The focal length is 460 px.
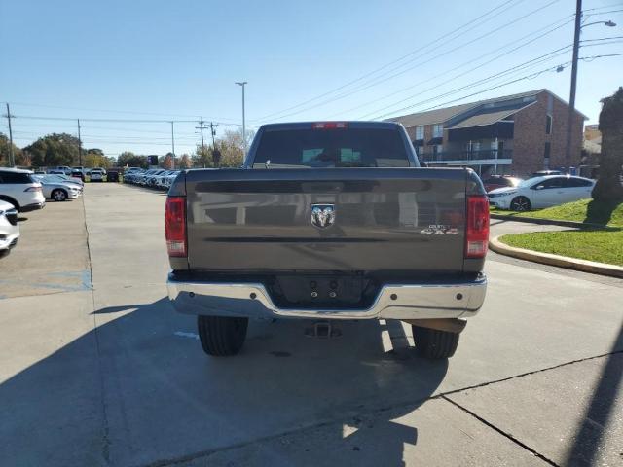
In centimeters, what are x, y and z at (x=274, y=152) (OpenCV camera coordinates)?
(-42, -91, 511)

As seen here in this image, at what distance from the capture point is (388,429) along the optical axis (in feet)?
9.62

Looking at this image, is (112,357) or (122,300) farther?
(122,300)

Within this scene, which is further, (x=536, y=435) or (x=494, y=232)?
(x=494, y=232)

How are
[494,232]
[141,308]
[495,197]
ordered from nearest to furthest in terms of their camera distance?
1. [141,308]
2. [494,232]
3. [495,197]

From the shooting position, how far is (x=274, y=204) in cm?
311

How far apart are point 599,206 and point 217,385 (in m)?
13.8

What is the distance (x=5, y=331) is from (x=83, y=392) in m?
2.00

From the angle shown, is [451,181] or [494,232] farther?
[494,232]

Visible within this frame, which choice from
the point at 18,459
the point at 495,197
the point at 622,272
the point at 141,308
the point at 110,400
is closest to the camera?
the point at 18,459

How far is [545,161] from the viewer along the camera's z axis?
47.1 meters

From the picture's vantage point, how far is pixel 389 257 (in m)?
3.09

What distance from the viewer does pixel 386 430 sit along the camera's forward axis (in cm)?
292

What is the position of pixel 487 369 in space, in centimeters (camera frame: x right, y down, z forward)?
(149, 115, 386)

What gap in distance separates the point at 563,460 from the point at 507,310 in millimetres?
3059

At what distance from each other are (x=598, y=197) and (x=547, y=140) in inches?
1474

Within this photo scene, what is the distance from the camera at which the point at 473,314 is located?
3123 millimetres

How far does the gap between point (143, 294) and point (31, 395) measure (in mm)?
2921

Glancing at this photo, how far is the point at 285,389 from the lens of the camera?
3.49 m

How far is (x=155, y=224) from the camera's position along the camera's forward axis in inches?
575

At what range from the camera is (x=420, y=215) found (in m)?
3.04

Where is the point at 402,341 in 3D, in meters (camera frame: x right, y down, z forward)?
(0.88, 1.04, 4.40)

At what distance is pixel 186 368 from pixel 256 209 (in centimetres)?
164
